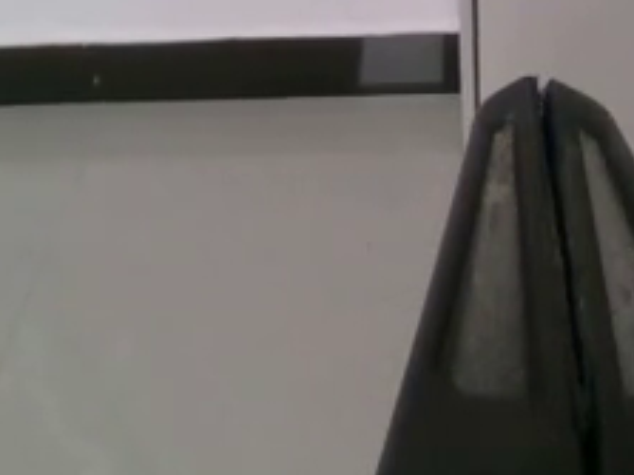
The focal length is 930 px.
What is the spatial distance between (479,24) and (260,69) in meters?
0.430

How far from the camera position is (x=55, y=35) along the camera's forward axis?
40.62 inches

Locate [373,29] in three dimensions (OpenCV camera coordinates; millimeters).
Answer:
(59, -222, 983)

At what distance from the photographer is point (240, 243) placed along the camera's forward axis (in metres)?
0.920

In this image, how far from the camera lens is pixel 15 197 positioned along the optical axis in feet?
3.268

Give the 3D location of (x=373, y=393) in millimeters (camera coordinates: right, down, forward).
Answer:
(48, 129, 791)

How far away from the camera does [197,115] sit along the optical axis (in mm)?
1039

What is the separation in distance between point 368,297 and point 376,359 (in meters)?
0.067

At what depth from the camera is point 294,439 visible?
0.779 meters

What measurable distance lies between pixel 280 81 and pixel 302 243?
22.1cm

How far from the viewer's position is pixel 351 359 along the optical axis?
32.37 inches

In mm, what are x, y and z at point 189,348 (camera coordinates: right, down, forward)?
(-110, 95, 851)

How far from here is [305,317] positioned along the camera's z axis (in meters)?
0.857

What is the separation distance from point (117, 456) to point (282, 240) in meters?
0.245

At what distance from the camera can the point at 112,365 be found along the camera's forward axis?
851mm

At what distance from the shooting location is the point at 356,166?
96.6 centimetres
